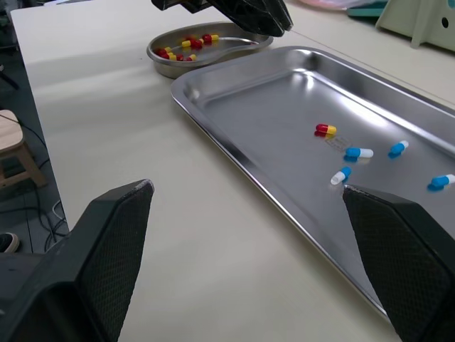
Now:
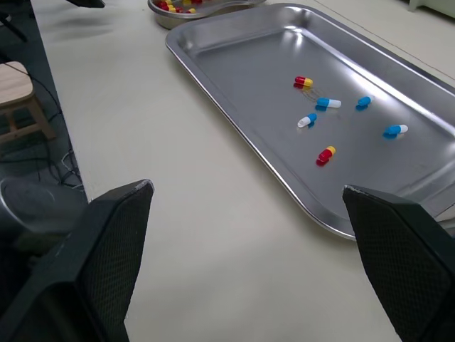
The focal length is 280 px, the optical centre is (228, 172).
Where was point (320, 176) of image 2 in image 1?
hidden
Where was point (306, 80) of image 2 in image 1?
[329, 127]
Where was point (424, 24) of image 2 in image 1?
[432, 60]
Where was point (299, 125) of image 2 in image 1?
[333, 182]
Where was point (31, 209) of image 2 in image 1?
[17, 291]
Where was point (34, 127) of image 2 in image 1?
[23, 175]
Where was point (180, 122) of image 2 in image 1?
[195, 185]
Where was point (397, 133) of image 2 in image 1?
[442, 183]
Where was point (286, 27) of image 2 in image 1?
[295, 70]
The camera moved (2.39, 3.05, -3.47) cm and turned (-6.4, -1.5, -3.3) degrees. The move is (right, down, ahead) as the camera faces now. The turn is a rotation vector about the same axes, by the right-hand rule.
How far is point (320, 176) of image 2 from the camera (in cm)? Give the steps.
Same point in image 1: hidden, so can't triangulate
Depth by eye: about 22.0 cm
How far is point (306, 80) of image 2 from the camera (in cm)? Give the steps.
Same point in image 1: (329, 127)
Lens distortion: small
Without the rotation = (329, 127) rotated by (6.4, 1.5, 3.3) degrees = (343, 100)
Disparity in x = 343 - 306 = 37 px
Pixels from centre = 343 - 228 = 115 px
Depth = (focal length * move right - pixels from centre * move ahead) / disparity = (280 * 2.39 - 115 * (-3.47)) / 37 = (669.2 - (-399.05)) / 37 = 1068.25 / 37 = 28.9 cm
